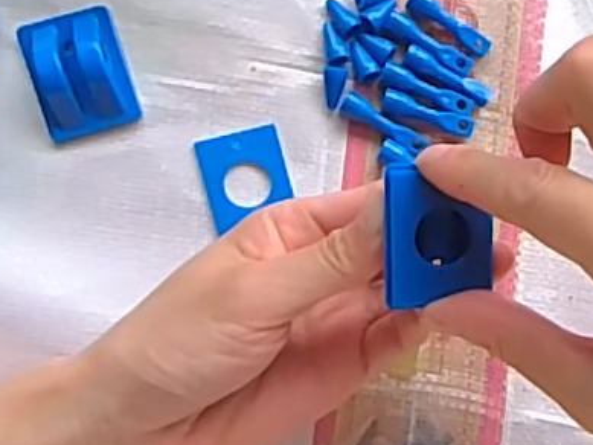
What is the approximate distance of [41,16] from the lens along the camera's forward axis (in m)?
0.35

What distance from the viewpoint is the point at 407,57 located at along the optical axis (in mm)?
343

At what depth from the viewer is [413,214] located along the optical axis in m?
0.26

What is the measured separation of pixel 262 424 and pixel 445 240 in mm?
91

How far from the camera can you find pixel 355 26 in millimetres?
343

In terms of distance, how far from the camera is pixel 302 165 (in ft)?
1.15

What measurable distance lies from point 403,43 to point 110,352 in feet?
0.52

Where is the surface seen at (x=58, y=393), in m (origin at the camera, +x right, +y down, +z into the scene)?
(-0.074, 0.055, 0.296)

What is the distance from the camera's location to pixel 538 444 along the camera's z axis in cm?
34.4

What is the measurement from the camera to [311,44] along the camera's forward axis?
1.145 feet

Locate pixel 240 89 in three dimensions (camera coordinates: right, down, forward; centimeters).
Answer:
(-2.0, -5.1, 34.9)

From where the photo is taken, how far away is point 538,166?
0.22 meters

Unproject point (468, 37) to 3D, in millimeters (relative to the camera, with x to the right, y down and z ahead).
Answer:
(69, -73, 344)

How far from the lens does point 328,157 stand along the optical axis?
0.35 m
